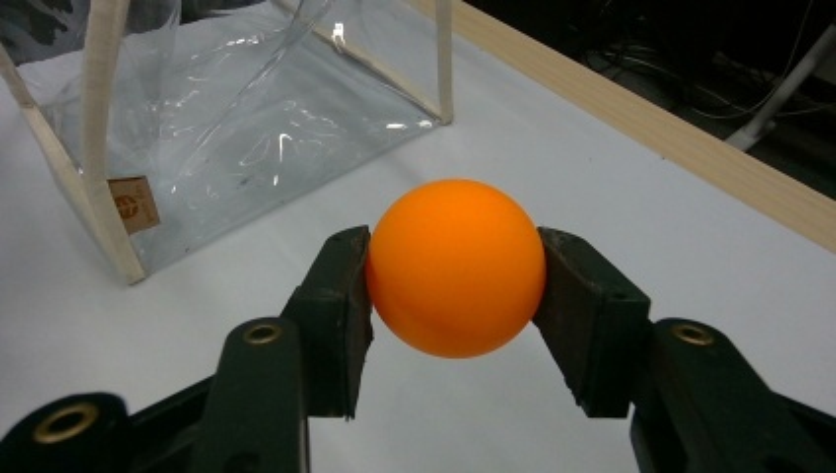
Please determine how far apart the bag at pixel (202, 117) and the orange ball at pixel (456, 259) are. Answer in cm. Return JSON. -> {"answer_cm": 32.2}
Which is nearest the camera out of the bag and the orange ball? Return JSON. -> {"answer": "orange ball"}
How wide should I open the fingers to get around the orange ball, in cm? Return JSON. -> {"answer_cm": 3.6}
